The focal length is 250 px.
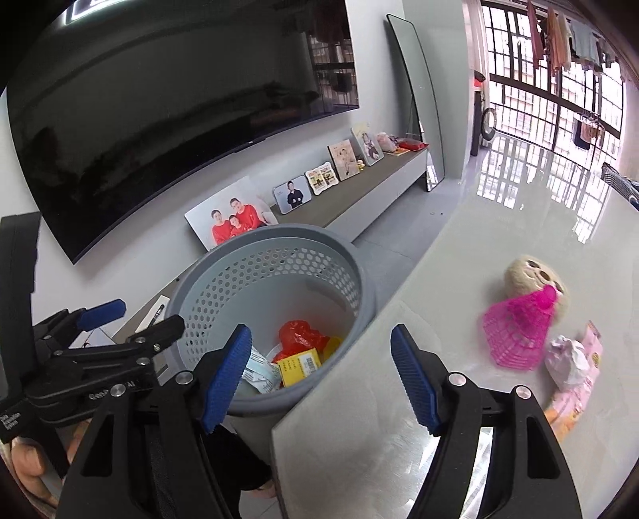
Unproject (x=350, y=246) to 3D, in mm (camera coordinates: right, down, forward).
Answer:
(37, -32, 300)

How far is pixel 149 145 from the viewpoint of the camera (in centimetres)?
50.9

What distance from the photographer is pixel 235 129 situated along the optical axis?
70.1cm

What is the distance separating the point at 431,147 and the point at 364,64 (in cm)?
93.0

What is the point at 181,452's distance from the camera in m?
0.04

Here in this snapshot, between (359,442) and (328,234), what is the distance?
24.7 centimetres

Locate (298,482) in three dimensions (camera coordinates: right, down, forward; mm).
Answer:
(-15, 139, 117)

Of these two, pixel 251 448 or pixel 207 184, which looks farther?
pixel 207 184

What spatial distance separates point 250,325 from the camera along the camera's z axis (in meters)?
0.42

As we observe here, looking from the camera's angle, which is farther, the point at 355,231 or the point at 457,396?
the point at 355,231

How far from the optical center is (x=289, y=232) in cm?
35.7

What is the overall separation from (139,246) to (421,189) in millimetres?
1923

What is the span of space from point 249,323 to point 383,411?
32.3 centimetres

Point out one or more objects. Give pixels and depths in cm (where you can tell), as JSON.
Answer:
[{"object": "crumpled red plastic bag", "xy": [300, 335], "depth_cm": 42.2}, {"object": "yellow box", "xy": [302, 365], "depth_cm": 34.6}, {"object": "pink packet", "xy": [580, 390]}, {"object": "white-and-blue packet", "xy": [257, 371], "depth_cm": 37.9}, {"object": "crumpled whitish wrapper", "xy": [569, 359]}, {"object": "grey perforated bin", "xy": [271, 279], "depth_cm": 41.3}]

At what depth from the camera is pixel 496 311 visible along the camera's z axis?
163 mm

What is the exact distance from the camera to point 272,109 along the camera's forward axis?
2.513 ft

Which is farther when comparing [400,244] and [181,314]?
[400,244]

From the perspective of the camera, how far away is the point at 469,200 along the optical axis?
12.50 inches
